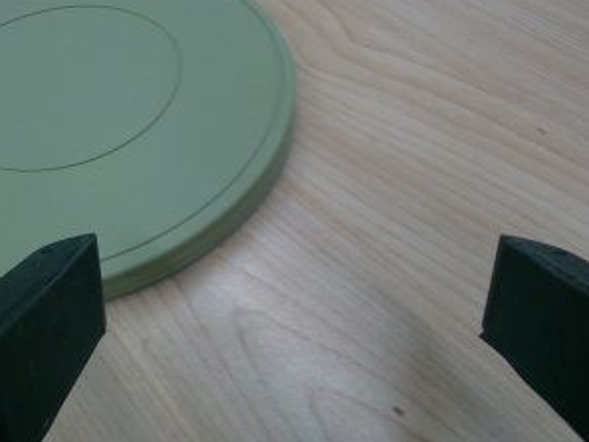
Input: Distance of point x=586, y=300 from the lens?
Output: 3 inches
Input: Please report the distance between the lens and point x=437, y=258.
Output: 5 inches
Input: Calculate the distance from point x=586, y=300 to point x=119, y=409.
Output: 4 inches
